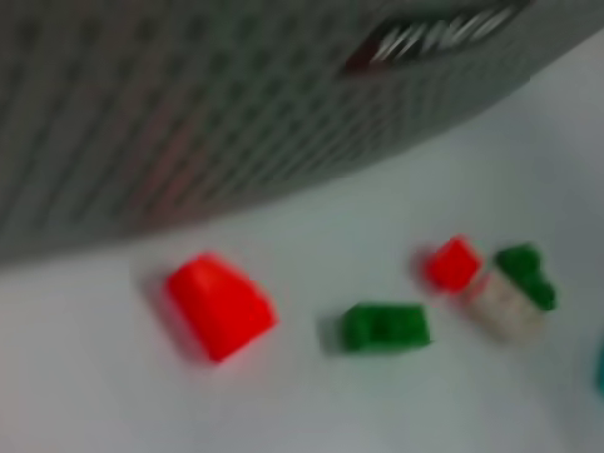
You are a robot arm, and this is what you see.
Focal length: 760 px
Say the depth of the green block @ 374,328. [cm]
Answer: ~27.9 cm
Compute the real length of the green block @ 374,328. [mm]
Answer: ~34 mm
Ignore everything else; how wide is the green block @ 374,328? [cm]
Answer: ~1.8 cm
